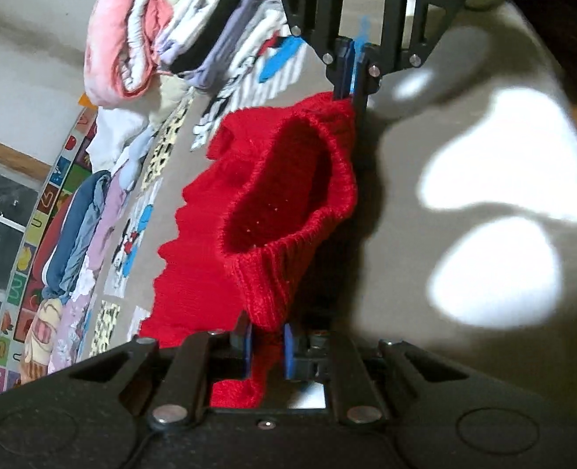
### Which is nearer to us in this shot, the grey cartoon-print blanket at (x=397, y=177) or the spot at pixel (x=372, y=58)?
I'd say the spot at pixel (x=372, y=58).

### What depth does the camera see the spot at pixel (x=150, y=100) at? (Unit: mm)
It's 1016 millimeters away.

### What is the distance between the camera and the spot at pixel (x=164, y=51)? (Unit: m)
0.551 meters or so.

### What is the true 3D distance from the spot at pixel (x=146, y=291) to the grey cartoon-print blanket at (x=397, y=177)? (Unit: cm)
My estimate is 46.1 centimeters.

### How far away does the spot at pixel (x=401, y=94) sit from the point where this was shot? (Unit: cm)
22.8 centimeters, roughly.

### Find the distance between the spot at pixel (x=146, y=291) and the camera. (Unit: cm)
Approximately 51.5 centimeters.

